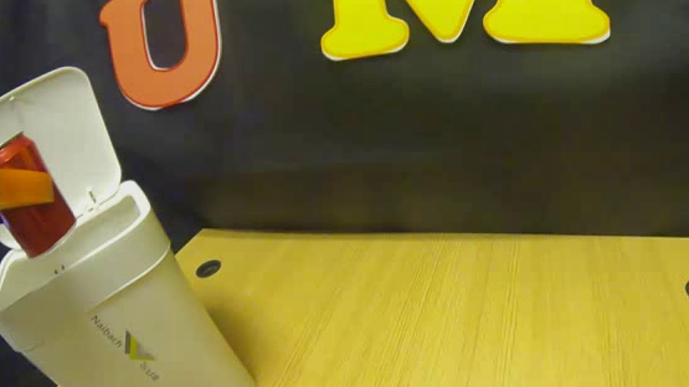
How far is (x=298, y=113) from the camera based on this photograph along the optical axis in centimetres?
57.1

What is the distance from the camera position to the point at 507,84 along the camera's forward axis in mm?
445

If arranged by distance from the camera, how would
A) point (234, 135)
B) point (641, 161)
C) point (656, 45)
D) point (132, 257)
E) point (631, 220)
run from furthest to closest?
point (234, 135) > point (631, 220) > point (641, 161) > point (656, 45) > point (132, 257)

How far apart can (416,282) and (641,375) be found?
13.44 inches

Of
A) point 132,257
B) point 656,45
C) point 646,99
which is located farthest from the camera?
point 646,99

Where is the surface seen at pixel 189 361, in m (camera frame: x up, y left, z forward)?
(-0.187, 0.172, 0.361)

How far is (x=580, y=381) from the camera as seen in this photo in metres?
0.330

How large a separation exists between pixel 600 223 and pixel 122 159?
903 millimetres

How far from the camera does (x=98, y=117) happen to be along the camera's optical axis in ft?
1.368

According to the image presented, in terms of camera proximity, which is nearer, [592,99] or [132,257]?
[132,257]

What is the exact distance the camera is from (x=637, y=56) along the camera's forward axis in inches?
14.04

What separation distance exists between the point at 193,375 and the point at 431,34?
515mm

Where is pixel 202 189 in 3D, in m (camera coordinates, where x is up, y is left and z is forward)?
(0.017, 0.269, 0.723)

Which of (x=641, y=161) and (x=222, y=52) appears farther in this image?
(x=222, y=52)

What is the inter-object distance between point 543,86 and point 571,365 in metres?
0.381

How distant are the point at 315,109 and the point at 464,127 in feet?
0.682

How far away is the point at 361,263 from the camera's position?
0.626 metres

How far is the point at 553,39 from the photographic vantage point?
391 millimetres

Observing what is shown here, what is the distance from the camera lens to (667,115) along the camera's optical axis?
0.376 m

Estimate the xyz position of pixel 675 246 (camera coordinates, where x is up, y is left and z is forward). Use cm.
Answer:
(-7.5, -51.9, 46.5)

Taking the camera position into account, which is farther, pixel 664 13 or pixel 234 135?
pixel 234 135

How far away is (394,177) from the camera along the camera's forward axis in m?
0.582

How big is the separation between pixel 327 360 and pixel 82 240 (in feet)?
1.186
